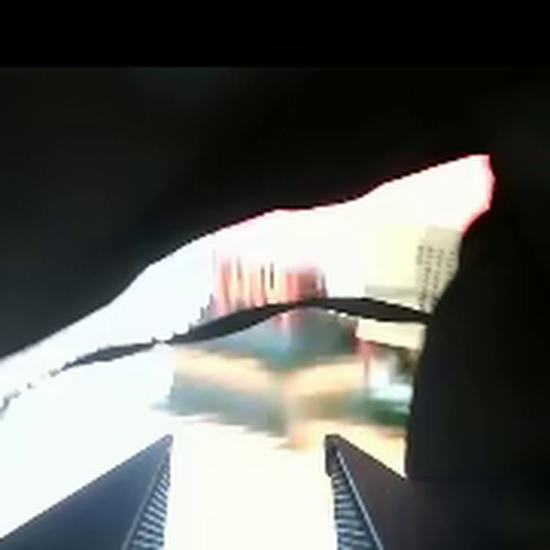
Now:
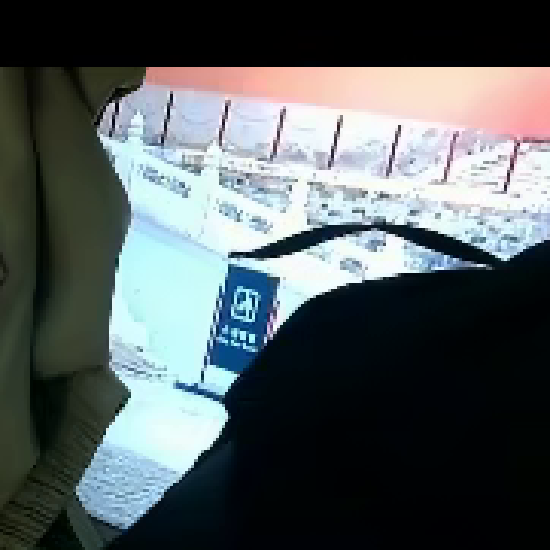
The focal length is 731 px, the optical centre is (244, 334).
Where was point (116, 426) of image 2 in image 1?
out of view
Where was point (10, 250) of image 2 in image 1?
out of view
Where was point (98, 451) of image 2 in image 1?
out of view
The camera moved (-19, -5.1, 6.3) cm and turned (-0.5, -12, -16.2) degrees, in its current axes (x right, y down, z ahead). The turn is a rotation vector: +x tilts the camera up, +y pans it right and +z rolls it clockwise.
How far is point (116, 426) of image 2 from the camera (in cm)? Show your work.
In image 1: out of view, so can't triangulate
Depth ≈ 41.7 cm
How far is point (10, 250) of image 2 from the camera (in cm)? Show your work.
In image 1: out of view, so can't triangulate
Depth ≈ 37.8 cm
